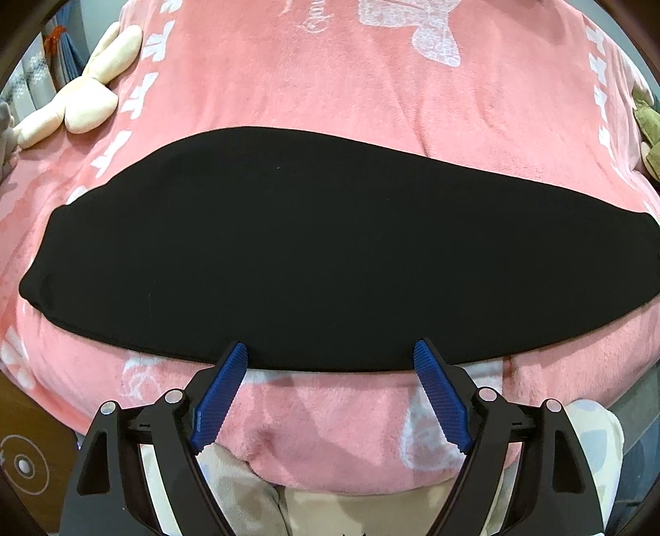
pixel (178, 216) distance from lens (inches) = 7
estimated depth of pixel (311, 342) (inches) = 5
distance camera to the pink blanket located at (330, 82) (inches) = 12
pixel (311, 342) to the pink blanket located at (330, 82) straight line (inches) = 15
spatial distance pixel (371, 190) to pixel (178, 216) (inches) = 6
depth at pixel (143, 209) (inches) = 7
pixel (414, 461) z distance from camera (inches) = 5
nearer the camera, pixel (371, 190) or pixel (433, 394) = pixel (433, 394)
